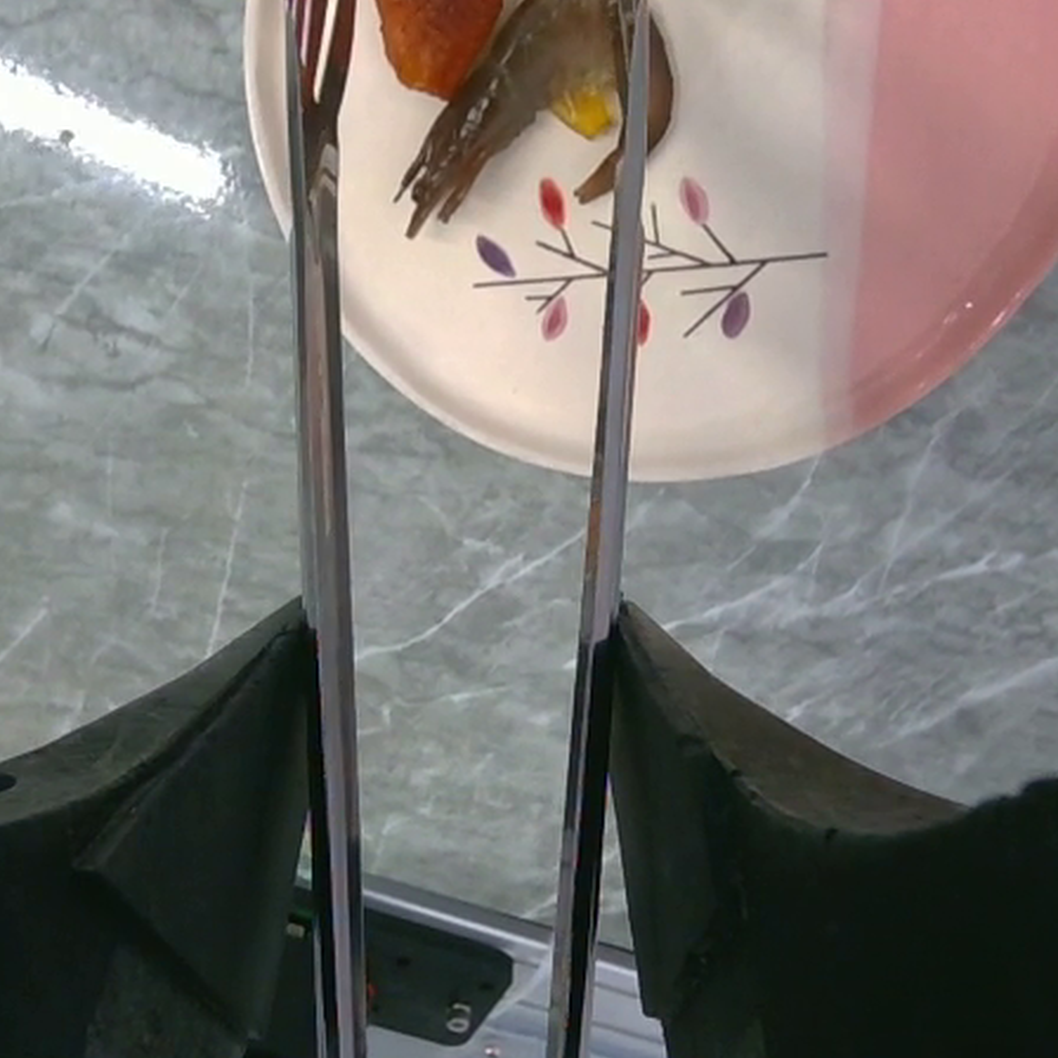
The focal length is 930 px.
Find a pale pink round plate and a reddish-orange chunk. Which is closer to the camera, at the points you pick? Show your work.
Pale pink round plate: pixel (950, 178), depth ≈ 23.1 cm
Reddish-orange chunk: pixel (442, 1), depth ≈ 20.6 cm
Compare the depths: 20.6 < 23.1
Closer: reddish-orange chunk
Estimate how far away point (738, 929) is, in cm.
6.4
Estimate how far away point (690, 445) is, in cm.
27.0
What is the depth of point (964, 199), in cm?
23.3
